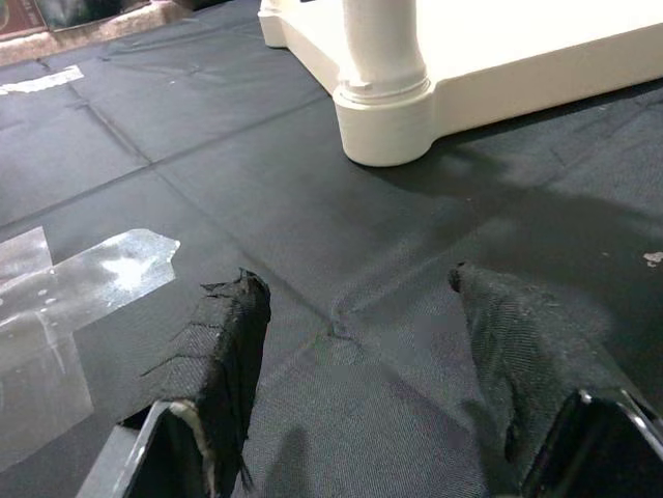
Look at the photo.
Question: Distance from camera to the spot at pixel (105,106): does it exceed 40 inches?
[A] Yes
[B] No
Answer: [B] No

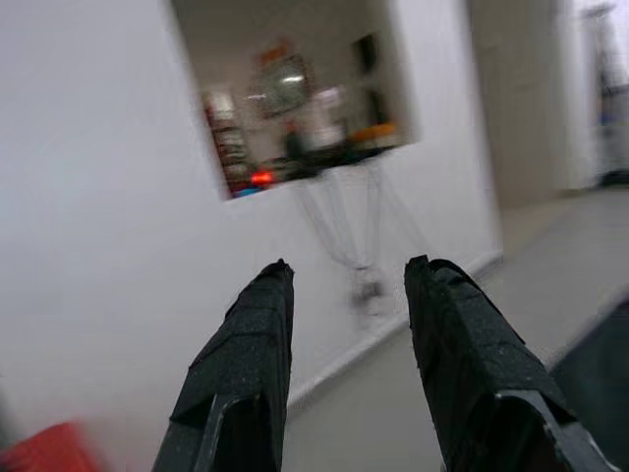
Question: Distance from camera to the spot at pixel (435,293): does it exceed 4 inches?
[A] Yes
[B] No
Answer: [B] No

